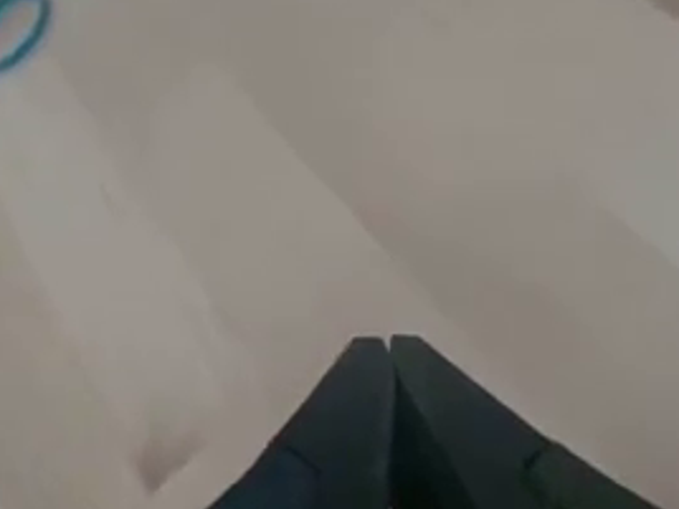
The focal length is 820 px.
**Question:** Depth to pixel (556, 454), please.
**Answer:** Measured from the camera, pixel (556, 454) is 7.5 cm away.

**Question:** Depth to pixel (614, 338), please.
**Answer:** Measured from the camera, pixel (614, 338) is 18.8 cm away.

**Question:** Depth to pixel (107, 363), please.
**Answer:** Measured from the camera, pixel (107, 363) is 24.8 cm away.

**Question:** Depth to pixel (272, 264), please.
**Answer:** Measured from the camera, pixel (272, 264) is 23.4 cm away.

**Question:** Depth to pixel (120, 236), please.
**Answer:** Measured from the camera, pixel (120, 236) is 26.4 cm away.

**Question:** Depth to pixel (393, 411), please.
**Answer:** Measured from the camera, pixel (393, 411) is 8.6 cm away.

